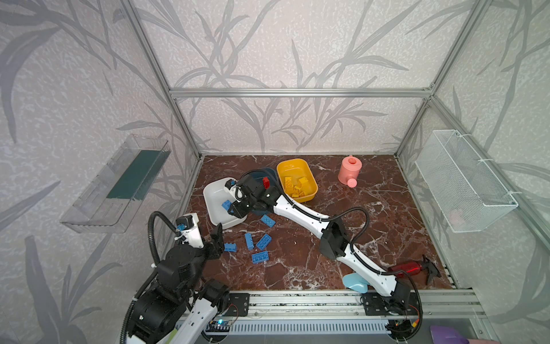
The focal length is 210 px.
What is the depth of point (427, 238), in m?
0.92
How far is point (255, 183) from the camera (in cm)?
73.1
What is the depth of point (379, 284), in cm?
64.6
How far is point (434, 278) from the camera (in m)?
0.81
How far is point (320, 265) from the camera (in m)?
0.84
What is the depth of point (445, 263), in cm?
88.0
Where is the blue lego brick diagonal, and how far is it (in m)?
(265, 240), 0.886 m
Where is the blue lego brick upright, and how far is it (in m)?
(248, 235), 0.894 m
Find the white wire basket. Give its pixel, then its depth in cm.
(467, 200), 77.8 cm
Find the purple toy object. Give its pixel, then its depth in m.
(449, 334), 0.687 m
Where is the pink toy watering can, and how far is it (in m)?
(351, 165), 1.022 m
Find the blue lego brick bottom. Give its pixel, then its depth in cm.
(261, 256), 84.5 cm
